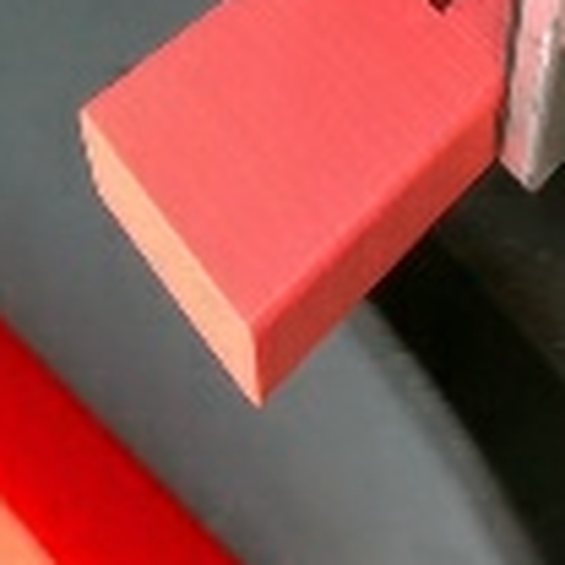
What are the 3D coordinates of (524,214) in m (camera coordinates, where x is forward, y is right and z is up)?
(0.195, 0.057, 0.012)

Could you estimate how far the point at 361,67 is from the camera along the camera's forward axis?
13.2 cm

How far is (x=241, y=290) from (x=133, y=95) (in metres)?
0.03

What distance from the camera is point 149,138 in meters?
0.13

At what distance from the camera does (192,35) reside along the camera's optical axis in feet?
0.46

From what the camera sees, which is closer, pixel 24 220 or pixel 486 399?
pixel 486 399

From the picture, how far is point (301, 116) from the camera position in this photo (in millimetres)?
129

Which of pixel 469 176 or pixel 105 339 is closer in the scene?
pixel 469 176

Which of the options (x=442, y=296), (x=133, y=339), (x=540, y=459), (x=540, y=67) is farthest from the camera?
(x=133, y=339)

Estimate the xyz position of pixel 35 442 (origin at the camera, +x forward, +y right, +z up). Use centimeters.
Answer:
(28.1, -7.6, -3.7)

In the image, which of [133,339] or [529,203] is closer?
[529,203]

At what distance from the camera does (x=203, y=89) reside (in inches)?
5.23

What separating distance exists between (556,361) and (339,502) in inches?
2.97

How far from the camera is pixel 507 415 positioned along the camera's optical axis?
164 mm

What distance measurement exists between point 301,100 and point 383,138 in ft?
0.04

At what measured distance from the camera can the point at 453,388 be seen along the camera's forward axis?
0.16 metres

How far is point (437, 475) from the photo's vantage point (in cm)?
22.1

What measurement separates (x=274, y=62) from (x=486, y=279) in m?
0.09

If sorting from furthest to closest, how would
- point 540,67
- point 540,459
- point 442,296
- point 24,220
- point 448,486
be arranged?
point 24,220 > point 448,486 > point 442,296 > point 540,459 > point 540,67

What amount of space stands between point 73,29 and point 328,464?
0.15 m

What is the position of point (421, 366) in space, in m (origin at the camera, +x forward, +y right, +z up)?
(0.159, 0.026, -0.012)

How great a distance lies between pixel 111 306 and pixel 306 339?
0.609ft

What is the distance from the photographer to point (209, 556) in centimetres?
26.2
